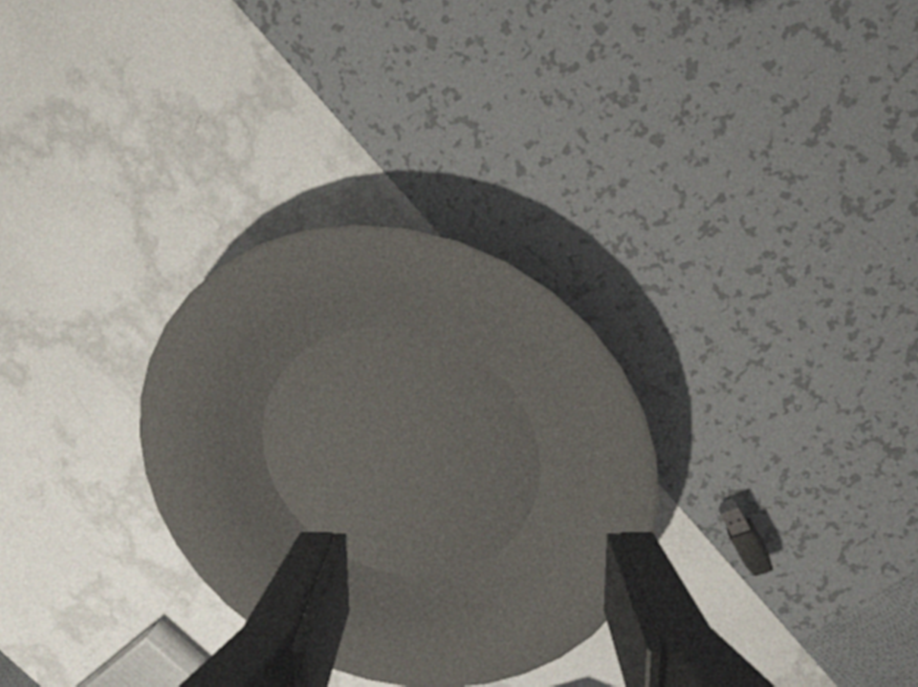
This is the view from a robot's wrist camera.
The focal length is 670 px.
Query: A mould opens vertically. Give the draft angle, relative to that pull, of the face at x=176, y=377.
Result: approximately 64°
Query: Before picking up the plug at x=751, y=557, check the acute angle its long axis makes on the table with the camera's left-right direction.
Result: approximately 59°
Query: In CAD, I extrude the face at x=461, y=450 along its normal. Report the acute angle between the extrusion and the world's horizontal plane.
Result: approximately 90°
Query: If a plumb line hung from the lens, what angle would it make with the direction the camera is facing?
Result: approximately 26°
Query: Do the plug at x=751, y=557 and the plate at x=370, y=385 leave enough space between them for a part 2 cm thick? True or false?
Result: true
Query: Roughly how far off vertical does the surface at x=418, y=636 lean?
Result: approximately 64°
